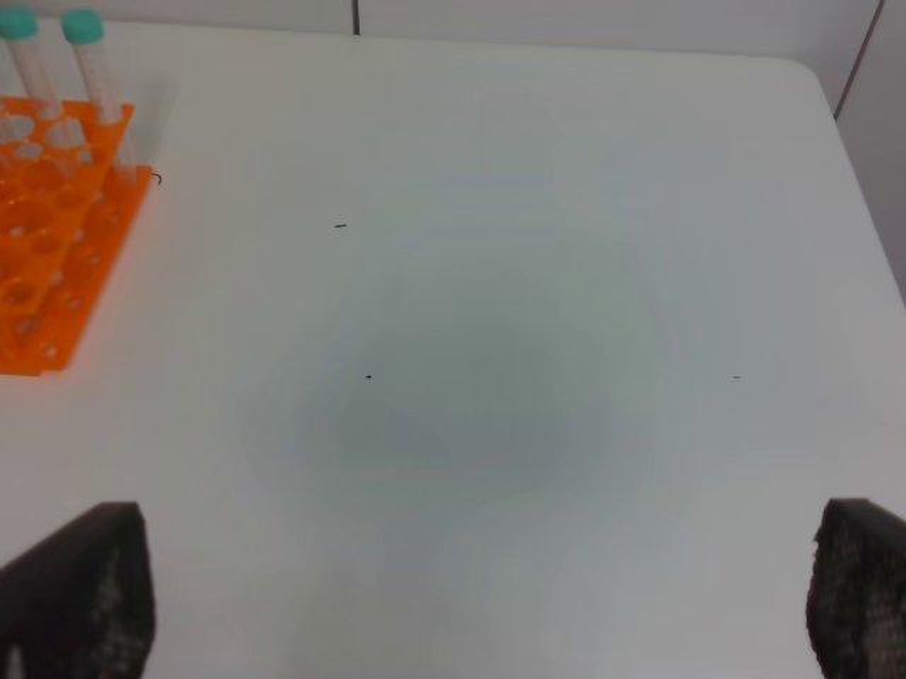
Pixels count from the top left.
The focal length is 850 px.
Input: In the direction the fingers point, how far is the rack ahead of the jaws? Report lengths in cm. Not visible? Then just say 'not visible'.
Output: about 35.4 cm
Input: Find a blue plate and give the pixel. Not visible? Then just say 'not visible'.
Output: not visible
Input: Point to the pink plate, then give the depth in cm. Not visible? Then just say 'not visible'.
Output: not visible
